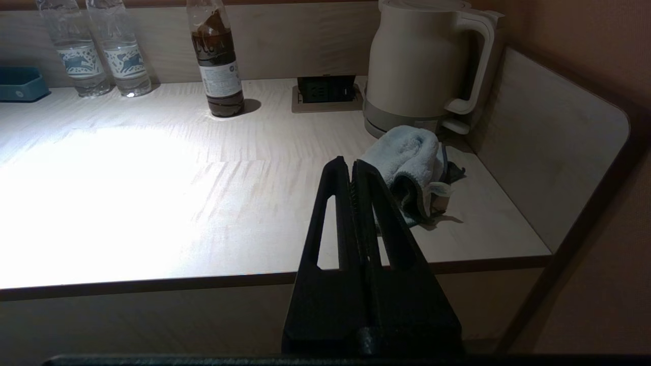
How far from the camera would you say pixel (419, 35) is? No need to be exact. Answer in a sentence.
Pixel (419, 35) appears at a camera distance of 0.41 metres.
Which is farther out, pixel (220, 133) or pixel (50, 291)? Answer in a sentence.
Between pixel (220, 133) and pixel (50, 291), the more distant from the lens is pixel (220, 133).
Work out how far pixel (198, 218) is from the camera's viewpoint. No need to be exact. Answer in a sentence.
The image puts pixel (198, 218) at a depth of 0.38 metres.
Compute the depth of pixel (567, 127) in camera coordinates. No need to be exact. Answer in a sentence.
The range from the camera to pixel (567, 127) is 0.30 metres.
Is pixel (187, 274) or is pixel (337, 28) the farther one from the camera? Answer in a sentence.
Seen from the camera, of pixel (187, 274) and pixel (337, 28) the further one is pixel (337, 28).
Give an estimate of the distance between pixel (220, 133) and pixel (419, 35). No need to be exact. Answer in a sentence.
As the crow flies, pixel (220, 133) to pixel (419, 35) is 0.33 metres.
